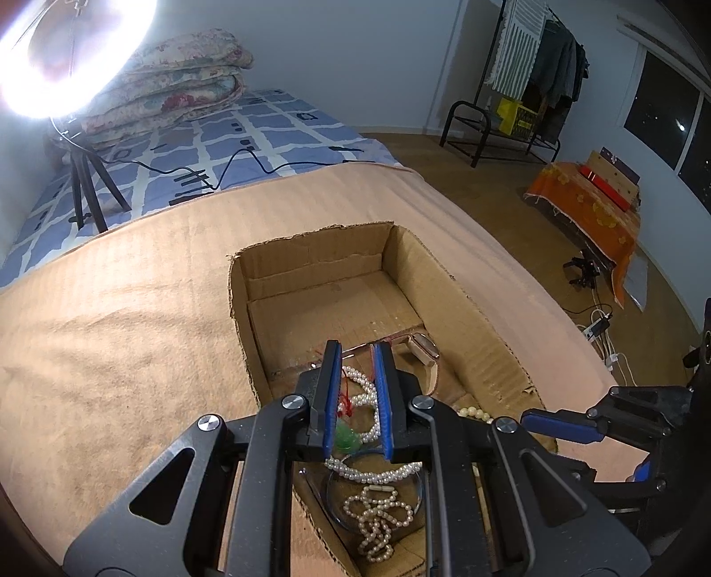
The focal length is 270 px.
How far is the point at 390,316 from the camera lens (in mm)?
263

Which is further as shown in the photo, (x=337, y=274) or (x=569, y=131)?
(x=569, y=131)

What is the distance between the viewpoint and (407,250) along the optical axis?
0.884 ft

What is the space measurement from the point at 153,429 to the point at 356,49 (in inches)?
69.31

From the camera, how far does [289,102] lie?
2.917 feet

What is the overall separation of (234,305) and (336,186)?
297mm

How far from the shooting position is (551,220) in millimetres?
1276

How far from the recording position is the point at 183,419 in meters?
0.17

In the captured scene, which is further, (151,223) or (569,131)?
(569,131)

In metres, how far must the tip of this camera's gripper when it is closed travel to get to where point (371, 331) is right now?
0.12

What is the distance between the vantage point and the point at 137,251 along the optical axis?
267mm

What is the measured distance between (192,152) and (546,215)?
5.574ft

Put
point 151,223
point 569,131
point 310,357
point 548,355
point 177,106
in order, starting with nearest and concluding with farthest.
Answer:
point 310,357 → point 548,355 → point 151,223 → point 177,106 → point 569,131

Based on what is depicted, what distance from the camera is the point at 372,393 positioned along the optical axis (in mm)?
202

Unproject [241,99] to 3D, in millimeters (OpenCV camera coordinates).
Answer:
(-489, -776, 910)

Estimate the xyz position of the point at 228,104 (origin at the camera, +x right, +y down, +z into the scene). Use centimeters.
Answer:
(-44.7, -61.5, 74.0)

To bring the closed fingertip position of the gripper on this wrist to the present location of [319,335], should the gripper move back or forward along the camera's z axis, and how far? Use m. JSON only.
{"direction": "forward", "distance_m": 0.108}

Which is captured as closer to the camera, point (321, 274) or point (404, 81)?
point (321, 274)

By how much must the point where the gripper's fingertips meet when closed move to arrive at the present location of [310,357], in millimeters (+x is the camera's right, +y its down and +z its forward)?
(-38, 30, 92)

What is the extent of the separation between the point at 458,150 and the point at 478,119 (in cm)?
32.1

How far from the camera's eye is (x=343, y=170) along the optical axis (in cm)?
45.7

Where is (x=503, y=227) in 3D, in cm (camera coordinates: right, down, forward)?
(66.5, -23.8, 109.7)

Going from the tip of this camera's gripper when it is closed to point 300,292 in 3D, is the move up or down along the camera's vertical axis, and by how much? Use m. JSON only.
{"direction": "up", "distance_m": 0.023}

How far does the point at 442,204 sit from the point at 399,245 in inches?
9.04

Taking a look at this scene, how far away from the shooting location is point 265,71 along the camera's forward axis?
1041mm

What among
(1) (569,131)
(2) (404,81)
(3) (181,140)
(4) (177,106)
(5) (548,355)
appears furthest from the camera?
(1) (569,131)

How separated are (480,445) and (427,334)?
197 mm
